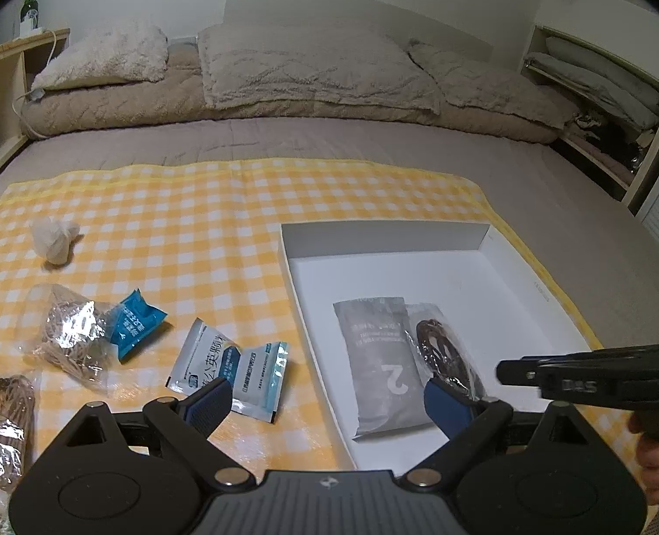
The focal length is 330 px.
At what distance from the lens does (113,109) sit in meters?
0.600

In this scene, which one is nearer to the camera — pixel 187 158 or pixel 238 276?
pixel 238 276

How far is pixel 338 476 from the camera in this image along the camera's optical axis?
0.057m

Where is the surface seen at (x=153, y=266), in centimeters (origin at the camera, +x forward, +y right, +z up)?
(34.6, -20.8, 0.6)

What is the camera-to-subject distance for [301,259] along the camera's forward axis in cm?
38.6

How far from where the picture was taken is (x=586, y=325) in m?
0.398

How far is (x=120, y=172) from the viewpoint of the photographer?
1.552 feet

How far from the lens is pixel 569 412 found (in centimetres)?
7.1

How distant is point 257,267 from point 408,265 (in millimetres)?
190

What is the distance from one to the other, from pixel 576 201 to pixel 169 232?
1.075 meters

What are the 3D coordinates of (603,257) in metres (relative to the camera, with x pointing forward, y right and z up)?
(0.584, 0.666, 0.051)

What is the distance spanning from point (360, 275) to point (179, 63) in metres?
0.818

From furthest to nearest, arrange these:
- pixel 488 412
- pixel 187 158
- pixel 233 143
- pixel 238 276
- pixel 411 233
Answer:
1. pixel 233 143
2. pixel 187 158
3. pixel 411 233
4. pixel 238 276
5. pixel 488 412

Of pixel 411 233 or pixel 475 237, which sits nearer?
pixel 411 233

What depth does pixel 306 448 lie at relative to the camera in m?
0.226

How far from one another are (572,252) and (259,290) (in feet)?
2.099

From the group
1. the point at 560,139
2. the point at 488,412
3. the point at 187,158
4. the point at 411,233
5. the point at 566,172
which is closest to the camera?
the point at 488,412

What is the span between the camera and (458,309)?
0.372 m

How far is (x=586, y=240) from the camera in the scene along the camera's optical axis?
24.41 inches

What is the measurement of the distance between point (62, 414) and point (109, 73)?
814 millimetres

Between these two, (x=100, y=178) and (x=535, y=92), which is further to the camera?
(x=535, y=92)

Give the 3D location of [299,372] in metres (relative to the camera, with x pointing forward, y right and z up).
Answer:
(0.277, -0.027, -0.093)

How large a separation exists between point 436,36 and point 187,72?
102.3 centimetres
